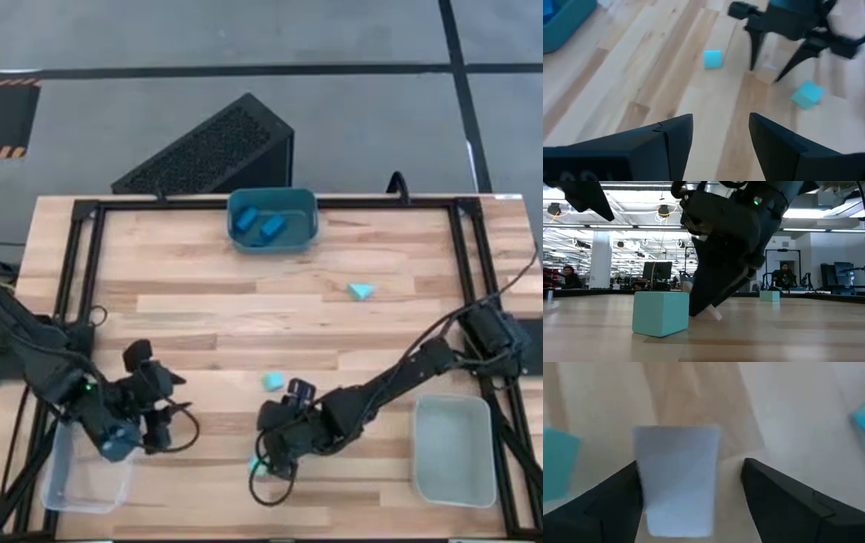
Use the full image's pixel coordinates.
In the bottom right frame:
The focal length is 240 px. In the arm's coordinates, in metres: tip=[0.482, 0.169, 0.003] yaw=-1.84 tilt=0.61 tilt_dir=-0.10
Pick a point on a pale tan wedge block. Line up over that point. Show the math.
Pale tan wedge block: at (677, 480)
Spot straight below the gripper: (698, 469)
Gap right in the image: about -0.007 m
Gap up in the image: about -0.006 m
Image right, in the arm's axes = (cos(yaw), sin(yaw)) = (cos(-1.84), sin(-1.84)) = (-0.266, -0.964)
Image up, in the arm's axes = (-sin(yaw), cos(yaw)) = (0.964, -0.266)
Move = gap right * image right + gap up * image up = -0.007 * (-0.266, -0.964) + (-0.006) * (0.964, -0.266) = (-0.004, 0.008) m
Goal = tip + move = (0.482, 0.169) + (-0.004, 0.008) = (0.478, 0.177) m
Distance to move = sqrt((-0.004)^2 + 0.008^2) = 0.009 m
Lined up already (within 0.02 m)? 0.009 < 0.02, so yes
